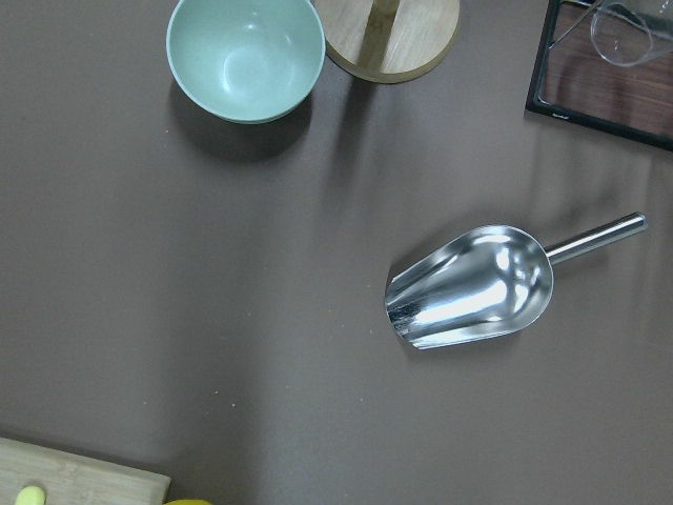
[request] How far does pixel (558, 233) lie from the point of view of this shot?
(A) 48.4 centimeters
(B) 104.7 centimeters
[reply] (A)
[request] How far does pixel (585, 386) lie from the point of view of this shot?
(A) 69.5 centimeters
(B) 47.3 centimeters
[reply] (B)
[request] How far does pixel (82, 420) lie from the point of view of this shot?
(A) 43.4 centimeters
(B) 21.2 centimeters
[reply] (A)
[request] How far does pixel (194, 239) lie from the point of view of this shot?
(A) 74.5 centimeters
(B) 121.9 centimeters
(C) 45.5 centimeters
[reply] (C)
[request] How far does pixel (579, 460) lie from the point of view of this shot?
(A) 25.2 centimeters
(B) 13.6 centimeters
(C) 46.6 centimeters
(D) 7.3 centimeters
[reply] (C)
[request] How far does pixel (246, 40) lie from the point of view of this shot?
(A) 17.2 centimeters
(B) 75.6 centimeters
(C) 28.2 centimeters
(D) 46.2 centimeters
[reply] (D)
